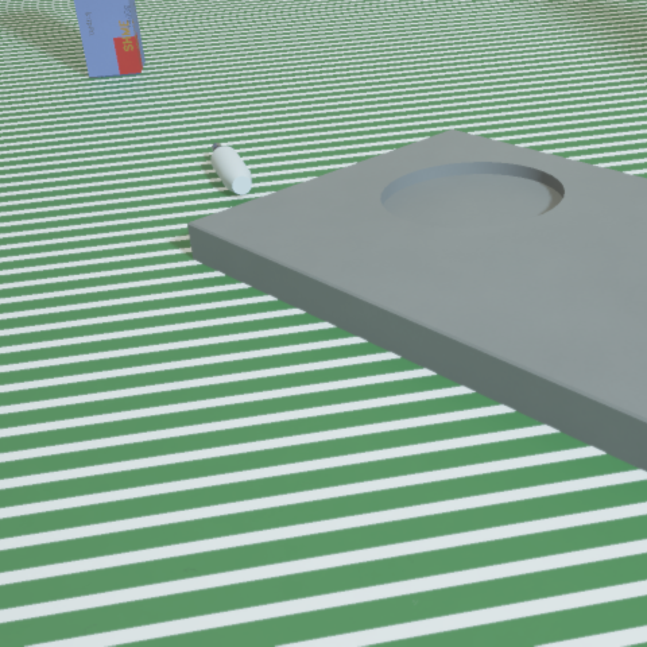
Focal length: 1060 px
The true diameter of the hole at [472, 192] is 0.049 m.
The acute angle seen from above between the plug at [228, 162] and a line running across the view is 74 degrees.
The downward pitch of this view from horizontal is 27 degrees.
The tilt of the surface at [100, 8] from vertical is 0 degrees.
